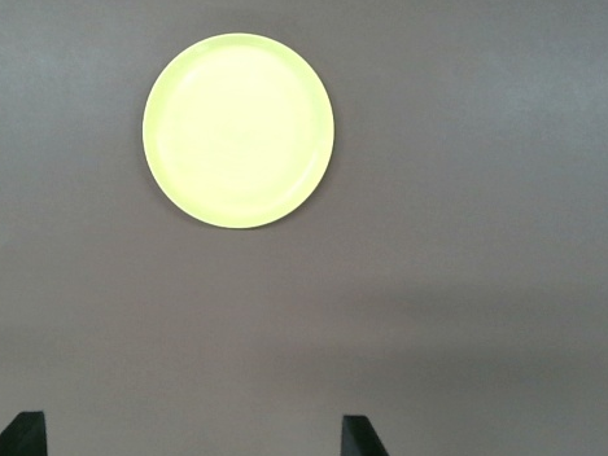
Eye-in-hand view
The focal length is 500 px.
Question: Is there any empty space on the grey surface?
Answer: Yes, most of the grey surface is empty.

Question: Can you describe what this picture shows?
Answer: A round yellow-green plate lies on a plain grey surface, with two dark gripper tips poking in at the bottom edge.

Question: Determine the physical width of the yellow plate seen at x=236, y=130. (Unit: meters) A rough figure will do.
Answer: 0.19 m

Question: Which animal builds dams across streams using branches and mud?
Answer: The beaver

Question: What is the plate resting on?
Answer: The plate is resting on a plain grey surface.

